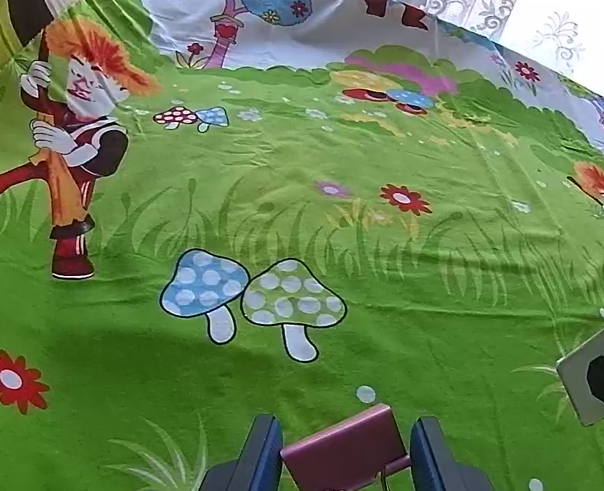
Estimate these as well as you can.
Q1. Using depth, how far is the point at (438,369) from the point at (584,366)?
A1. Around 4 inches

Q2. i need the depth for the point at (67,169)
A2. Around 11 inches

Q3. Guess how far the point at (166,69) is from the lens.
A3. Around 17 inches

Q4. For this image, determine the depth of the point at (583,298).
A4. Around 12 inches

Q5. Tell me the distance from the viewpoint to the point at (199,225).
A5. Around 11 inches

